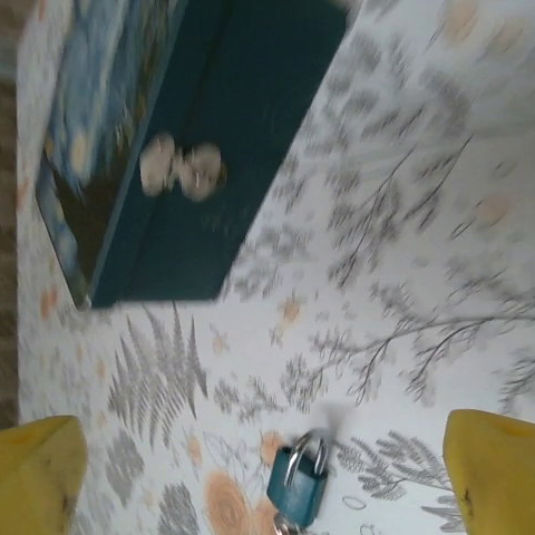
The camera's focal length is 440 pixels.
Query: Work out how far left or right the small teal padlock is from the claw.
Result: 1.5 centimetres to the right.
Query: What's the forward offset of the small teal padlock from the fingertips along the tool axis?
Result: About 6.0 centimetres.
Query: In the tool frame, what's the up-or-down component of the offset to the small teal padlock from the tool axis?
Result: 9.0 centimetres down.
